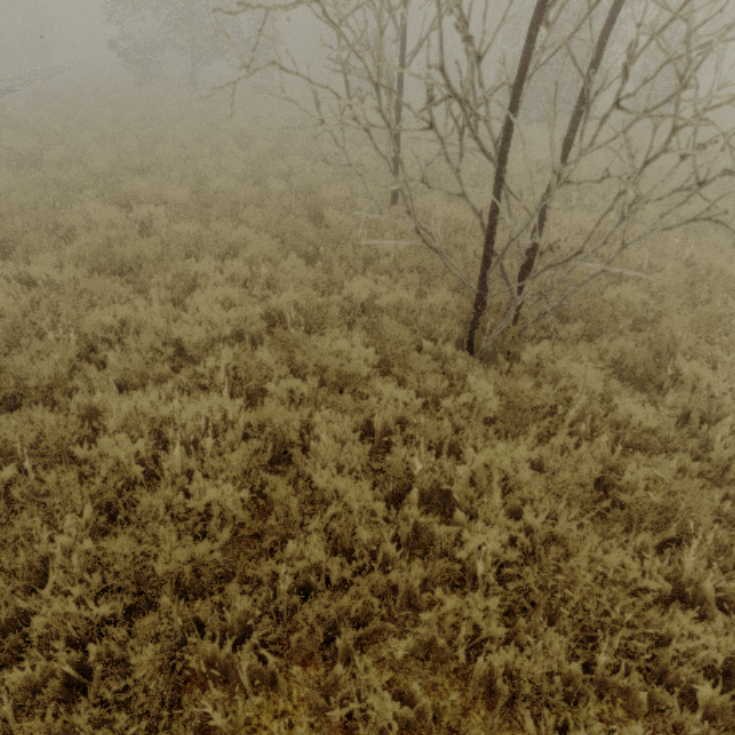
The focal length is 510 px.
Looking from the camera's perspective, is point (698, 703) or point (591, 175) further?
point (591, 175)

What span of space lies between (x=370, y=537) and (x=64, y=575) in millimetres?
1984

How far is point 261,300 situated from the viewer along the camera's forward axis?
724 cm

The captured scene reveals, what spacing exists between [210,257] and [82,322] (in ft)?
7.77

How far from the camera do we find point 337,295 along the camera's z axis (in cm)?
671

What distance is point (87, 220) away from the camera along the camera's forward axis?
9.26 meters

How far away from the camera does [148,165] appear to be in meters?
12.3

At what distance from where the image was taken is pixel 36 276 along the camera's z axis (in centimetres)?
700

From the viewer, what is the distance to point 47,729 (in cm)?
249

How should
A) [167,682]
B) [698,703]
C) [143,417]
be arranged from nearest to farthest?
[167,682]
[698,703]
[143,417]

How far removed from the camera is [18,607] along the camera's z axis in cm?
299

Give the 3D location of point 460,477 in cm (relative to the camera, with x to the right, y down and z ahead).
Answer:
(75, 92, 428)

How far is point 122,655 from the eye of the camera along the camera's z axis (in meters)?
2.69

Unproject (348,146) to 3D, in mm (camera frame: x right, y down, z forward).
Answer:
(-651, -6535, 15635)

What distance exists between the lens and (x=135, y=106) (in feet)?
72.0

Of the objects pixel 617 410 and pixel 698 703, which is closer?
pixel 698 703

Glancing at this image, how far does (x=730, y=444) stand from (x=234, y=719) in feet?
15.7

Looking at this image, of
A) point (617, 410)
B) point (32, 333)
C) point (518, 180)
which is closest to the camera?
point (617, 410)

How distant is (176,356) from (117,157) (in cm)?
986

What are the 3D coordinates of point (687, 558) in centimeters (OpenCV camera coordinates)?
(213, 129, 359)

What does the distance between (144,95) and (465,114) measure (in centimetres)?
2650

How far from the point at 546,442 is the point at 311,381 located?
2.32 meters
